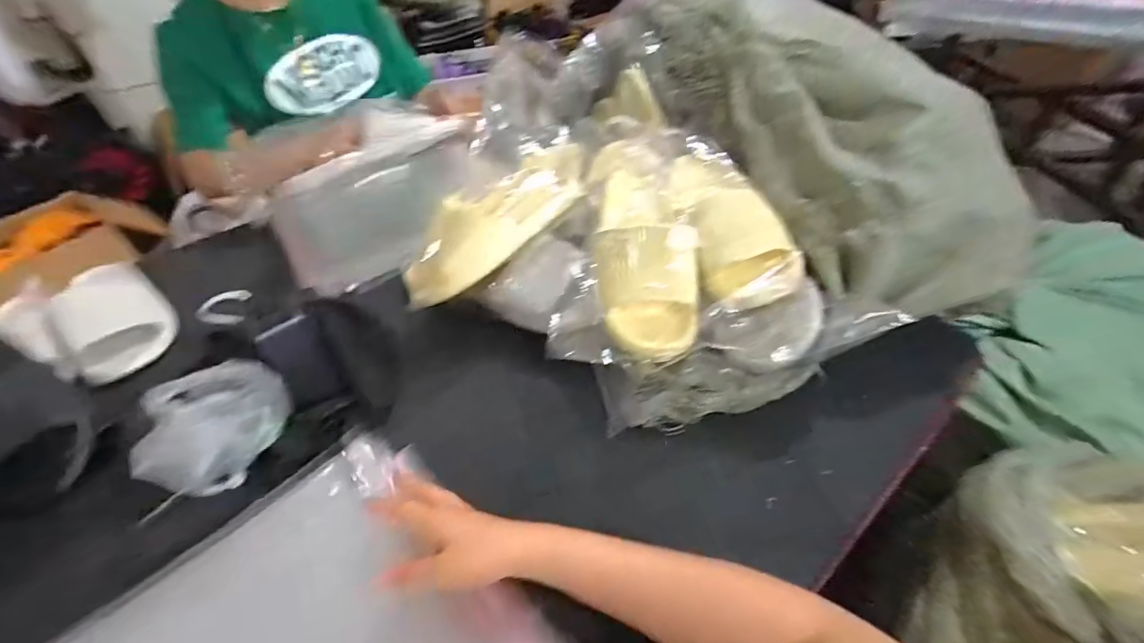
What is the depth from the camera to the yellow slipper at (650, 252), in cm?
51.9
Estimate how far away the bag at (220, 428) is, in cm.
48.4
